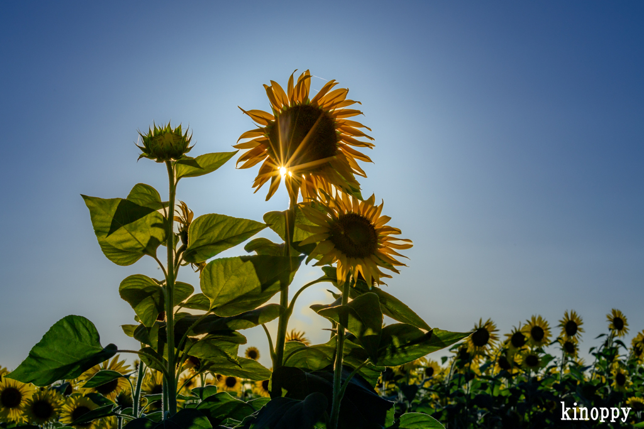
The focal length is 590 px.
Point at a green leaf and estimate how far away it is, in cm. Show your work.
Pixel: (63, 353)
Opposite edges: (8, 377), (99, 335)
Size in the image = √((99 − 8)² + (377 − 335)²) = 100 px
Actual size ≈ 12.9 cm
Distance from the camera = focal length × actual size ÷ size in the image = 590 × 12.9 ÷ 100 = 76.1 cm
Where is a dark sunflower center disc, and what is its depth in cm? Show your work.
Pixel: (297, 134)
Opposite edges: (270, 139), (334, 131)
Size in the image = √((334 − 270)² + (139 − 131)²) = 64 px
Actual size ≈ 10.5 cm
Distance from the camera = focal length × actual size ÷ size in the image = 590 × 10.5 ÷ 64 = 96.8 cm
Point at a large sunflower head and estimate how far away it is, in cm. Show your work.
Pixel: (305, 139)
Opposite edges: (242, 134), (372, 146)
Size in the image = √((372 − 242)² + (146 − 134)²) = 131 px
Actual size ≈ 20.8 cm
Distance from the camera = focal length × actual size ÷ size in the image = 590 × 20.8 ÷ 131 = 93.7 cm
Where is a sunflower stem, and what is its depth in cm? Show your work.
Pixel: (171, 292)
Opposite edges: (169, 161), (171, 413)
Size in the image = √((171 − 169)² + (413 − 161)²) = 252 px
Actual size ≈ 33.3 cm
Distance from the camera = focal length × actual size ÷ size in the image = 590 × 33.3 ÷ 252 = 78.0 cm
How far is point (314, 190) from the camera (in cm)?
95.5
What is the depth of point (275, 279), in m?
0.790
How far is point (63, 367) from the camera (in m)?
0.759
